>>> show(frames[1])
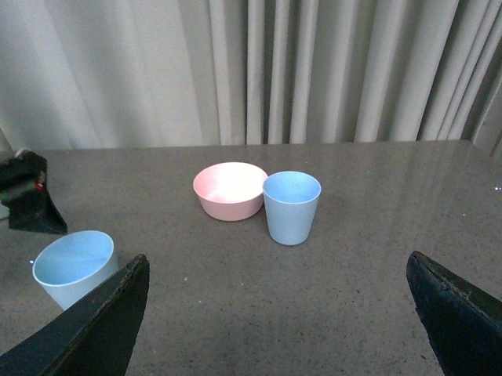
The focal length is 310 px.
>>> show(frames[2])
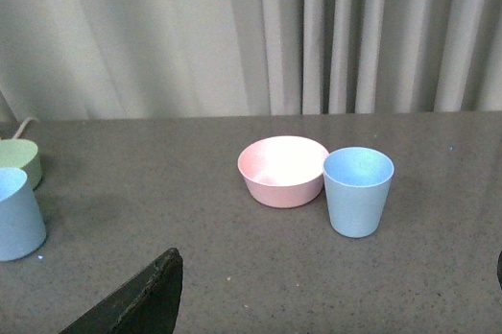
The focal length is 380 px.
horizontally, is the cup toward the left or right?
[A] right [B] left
[A]
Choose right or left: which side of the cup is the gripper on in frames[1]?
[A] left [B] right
[B]
